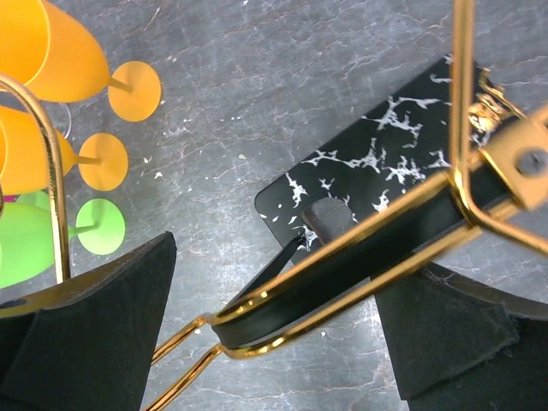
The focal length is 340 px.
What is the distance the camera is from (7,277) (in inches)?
11.28

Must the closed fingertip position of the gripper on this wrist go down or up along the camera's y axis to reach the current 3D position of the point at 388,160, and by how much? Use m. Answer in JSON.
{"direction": "up", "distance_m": 0.065}

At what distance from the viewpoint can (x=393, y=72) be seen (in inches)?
13.90

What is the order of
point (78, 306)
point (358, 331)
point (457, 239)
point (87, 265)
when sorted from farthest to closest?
point (87, 265) → point (358, 331) → point (457, 239) → point (78, 306)

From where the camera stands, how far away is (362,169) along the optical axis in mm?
356

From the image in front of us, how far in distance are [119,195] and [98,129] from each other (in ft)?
0.297

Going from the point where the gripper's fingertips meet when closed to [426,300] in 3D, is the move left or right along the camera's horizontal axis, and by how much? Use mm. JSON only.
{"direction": "right", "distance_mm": 45}

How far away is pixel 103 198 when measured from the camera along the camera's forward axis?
43.6 centimetres

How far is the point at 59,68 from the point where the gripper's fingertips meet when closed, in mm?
242

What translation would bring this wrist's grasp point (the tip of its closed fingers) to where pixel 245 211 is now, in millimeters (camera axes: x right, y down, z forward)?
(-32, -12, 248)

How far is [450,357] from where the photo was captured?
0.081m

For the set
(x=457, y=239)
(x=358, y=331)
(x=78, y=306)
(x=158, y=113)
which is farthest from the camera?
(x=158, y=113)

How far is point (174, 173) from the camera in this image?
1.355 feet

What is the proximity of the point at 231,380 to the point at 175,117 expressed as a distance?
334 millimetres

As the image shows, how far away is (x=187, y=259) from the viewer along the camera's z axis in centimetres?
41.7

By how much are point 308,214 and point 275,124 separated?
110mm

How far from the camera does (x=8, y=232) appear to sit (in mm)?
280

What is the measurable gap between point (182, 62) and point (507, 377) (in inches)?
16.72

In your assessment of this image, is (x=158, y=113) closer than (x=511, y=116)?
No

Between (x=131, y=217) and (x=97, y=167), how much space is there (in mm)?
80

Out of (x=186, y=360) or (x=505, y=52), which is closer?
(x=505, y=52)

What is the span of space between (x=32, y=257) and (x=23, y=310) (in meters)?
0.290

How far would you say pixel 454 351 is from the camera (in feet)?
0.259

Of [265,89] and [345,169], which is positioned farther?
[265,89]

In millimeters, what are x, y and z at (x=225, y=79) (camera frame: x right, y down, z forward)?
(-57, -150, 391)

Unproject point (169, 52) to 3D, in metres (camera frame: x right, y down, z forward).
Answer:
(-0.126, -0.187, 0.404)

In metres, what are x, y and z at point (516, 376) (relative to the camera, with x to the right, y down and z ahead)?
(0.045, 0.032, 0.062)
